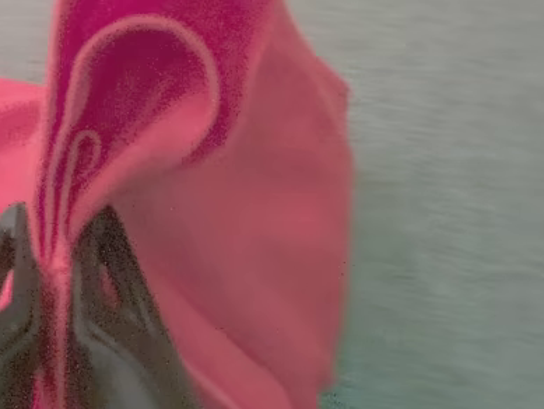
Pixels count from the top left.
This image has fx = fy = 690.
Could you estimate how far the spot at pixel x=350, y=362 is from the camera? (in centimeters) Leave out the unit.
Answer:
18.6
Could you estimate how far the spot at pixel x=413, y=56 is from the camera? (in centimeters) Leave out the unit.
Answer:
21.1
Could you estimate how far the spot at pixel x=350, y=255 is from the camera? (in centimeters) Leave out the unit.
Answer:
19.4
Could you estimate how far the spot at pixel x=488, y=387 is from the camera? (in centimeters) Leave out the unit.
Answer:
18.7
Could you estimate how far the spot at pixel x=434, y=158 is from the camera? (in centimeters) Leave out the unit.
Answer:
20.2
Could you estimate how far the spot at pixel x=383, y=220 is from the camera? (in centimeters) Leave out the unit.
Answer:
19.6
